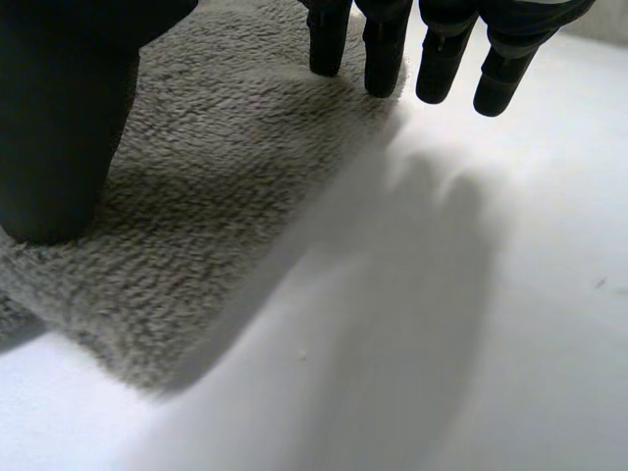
Between the surface at [609, 85] and the surface at [581, 43], which is further from where the shot was taken? Answer: the surface at [581, 43]
Estimate the real-world distance between the surface at [609, 85] and the surface at [581, 43]. Answer: 0.202 meters
